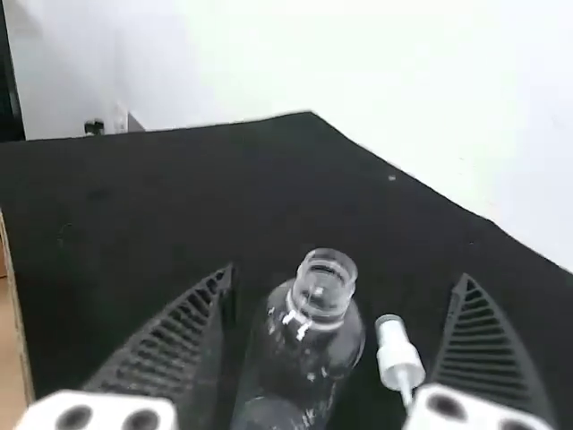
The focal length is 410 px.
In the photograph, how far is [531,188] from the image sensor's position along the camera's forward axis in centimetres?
39.3

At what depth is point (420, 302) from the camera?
281 millimetres

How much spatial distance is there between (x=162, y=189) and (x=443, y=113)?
1.018 ft

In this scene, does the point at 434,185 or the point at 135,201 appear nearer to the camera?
the point at 135,201

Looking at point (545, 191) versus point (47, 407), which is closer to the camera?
point (47, 407)

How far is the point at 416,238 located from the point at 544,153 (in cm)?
15.7

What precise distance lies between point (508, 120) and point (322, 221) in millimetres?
218

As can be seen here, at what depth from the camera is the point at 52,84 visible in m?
1.501

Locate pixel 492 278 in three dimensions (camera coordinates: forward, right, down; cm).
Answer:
(31.6, 16.3, 5.3)

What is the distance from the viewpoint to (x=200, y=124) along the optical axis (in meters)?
0.897

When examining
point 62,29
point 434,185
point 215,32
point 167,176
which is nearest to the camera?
point 167,176

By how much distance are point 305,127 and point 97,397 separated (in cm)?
45.5

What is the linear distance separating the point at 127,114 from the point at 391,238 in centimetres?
114.6

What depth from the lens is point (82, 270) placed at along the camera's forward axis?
267 mm

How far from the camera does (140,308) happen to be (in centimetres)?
24.5

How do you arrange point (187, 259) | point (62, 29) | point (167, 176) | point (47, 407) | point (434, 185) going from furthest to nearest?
point (62, 29), point (434, 185), point (167, 176), point (187, 259), point (47, 407)

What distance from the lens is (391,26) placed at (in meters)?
0.483

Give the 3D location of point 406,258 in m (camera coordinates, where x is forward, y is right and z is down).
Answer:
(0.317, 0.098, 0.038)

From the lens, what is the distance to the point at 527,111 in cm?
38.5

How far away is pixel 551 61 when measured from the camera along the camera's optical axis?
0.364m

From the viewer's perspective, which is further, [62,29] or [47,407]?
[62,29]

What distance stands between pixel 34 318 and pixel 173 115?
840 millimetres

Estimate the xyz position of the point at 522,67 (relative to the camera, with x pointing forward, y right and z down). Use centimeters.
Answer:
(38.2, 22.6, -13.3)
